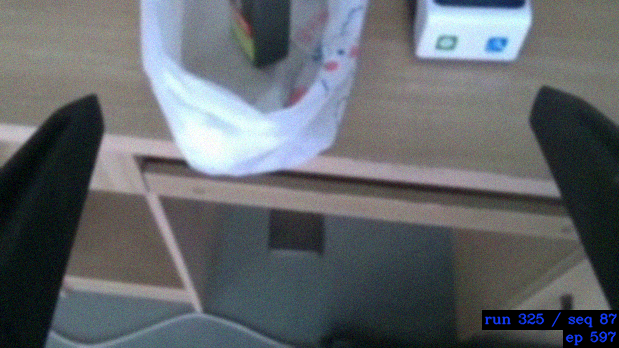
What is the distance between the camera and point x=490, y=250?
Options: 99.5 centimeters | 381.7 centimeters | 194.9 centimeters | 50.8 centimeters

99.5 centimeters

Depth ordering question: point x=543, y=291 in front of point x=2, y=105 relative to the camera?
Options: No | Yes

No

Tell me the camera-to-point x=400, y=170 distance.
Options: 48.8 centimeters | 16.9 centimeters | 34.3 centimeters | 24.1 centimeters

48.8 centimeters

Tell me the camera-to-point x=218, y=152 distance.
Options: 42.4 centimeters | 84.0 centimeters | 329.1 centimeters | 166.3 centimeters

42.4 centimeters

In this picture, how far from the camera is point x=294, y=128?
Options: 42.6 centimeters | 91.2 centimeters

42.6 centimeters

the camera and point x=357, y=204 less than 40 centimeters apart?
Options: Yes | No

No

